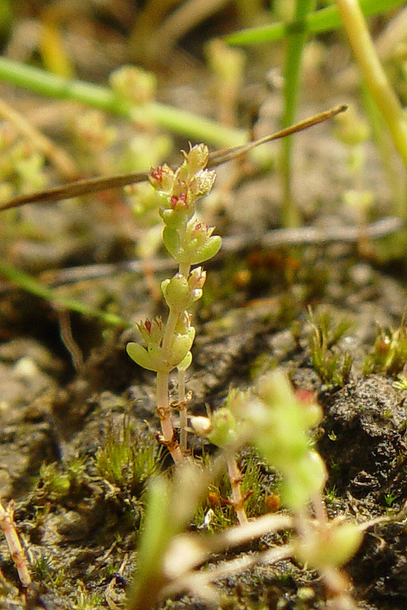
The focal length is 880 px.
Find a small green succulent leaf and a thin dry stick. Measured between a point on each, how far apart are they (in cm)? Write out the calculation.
Small green succulent leaf: at (146, 357), depth ≈ 7.4 cm
Thin dry stick: at (228, 246), depth ≈ 11.1 cm
Difference across the image ≈ 1.4 cm
Depth difference = 11.1 - 7.4 = 3.7 cm
Straight-line distance = √(difference across the image² + depth difference²) = √(1.4² + 3.7²) = 4.0 cm
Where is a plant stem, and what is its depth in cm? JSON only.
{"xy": [166, 416], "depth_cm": 7.5}
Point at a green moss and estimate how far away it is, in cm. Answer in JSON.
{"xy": [325, 350], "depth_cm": 8.6}
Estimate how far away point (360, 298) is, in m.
0.103
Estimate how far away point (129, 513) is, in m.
0.078
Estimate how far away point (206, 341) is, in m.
0.094
